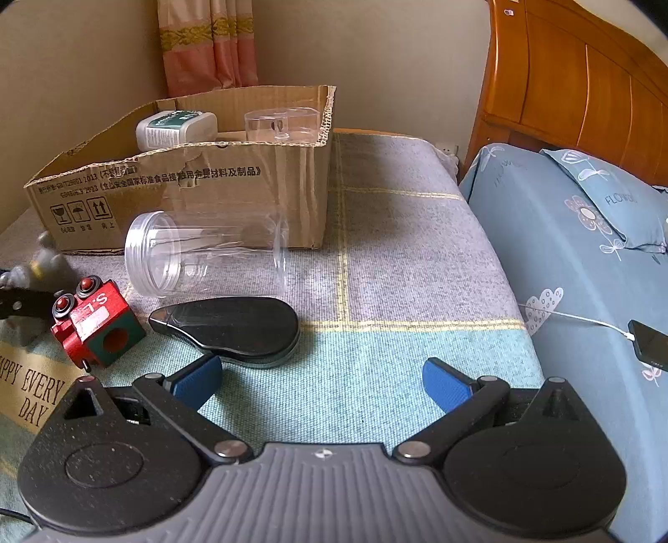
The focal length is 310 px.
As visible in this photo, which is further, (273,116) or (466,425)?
(273,116)

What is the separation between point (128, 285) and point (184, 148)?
103 millimetres

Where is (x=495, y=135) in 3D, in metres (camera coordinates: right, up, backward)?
(0.508, 0.448, -0.740)

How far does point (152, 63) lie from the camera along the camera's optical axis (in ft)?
1.772

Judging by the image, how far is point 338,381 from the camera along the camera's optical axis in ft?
0.484

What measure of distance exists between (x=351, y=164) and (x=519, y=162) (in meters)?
0.625

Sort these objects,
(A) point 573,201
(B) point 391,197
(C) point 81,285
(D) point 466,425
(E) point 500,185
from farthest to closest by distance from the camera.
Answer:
(E) point 500,185 > (A) point 573,201 > (B) point 391,197 > (C) point 81,285 > (D) point 466,425

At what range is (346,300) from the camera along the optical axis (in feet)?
0.600

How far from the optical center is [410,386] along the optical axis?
0.479 feet

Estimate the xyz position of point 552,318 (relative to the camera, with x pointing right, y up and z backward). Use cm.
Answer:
(40.1, -5.5, -43.7)

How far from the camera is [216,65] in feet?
1.880

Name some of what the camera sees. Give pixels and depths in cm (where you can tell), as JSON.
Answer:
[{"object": "black case", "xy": [234, 330], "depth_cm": 15.3}, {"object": "jar", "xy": [205, 254]}, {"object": "wooden headboard", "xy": [584, 84]}, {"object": "phone", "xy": [651, 346]}]

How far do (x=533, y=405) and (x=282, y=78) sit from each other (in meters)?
1.077

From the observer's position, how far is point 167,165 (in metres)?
0.157

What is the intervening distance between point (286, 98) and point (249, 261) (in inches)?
10.09

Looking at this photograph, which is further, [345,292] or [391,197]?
[391,197]

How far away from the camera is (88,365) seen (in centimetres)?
13.4

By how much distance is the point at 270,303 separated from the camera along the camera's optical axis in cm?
16.5
